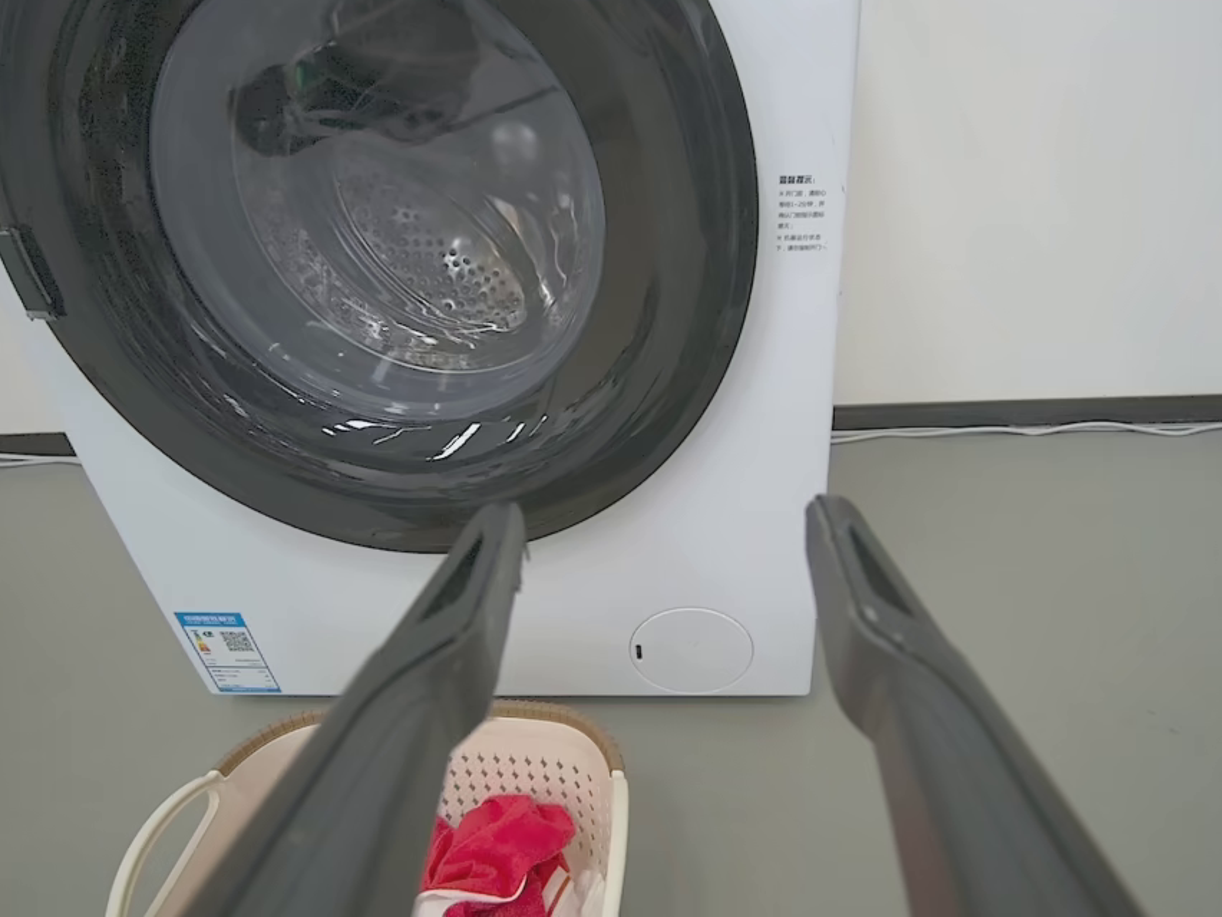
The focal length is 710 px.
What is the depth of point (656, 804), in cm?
60.6
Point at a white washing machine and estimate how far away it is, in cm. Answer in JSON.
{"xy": [389, 139], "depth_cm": 48.6}
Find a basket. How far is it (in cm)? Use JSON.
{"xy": [535, 754], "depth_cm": 53.5}
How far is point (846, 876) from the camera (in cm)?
53.5
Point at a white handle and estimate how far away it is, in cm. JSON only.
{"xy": [211, 778], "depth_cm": 48.5}
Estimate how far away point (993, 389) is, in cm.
108.7
